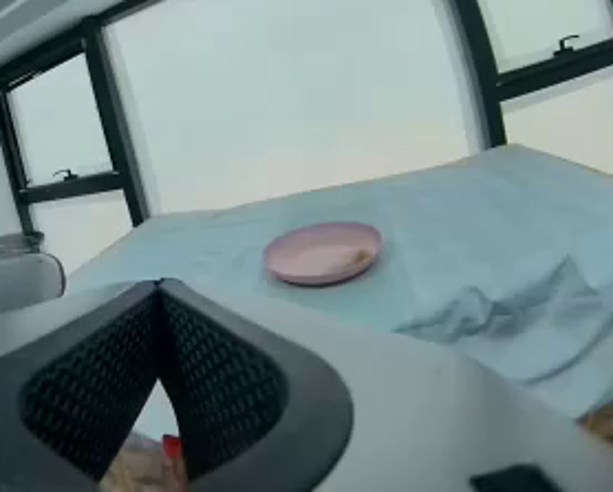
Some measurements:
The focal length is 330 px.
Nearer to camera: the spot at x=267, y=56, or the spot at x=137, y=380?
Looks like the spot at x=137, y=380.
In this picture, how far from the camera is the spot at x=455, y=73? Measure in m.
Approximately 1.33 m.
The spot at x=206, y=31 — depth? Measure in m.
Somewhere near 1.27 m.
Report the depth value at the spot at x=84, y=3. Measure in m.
The depth is 0.97 m.
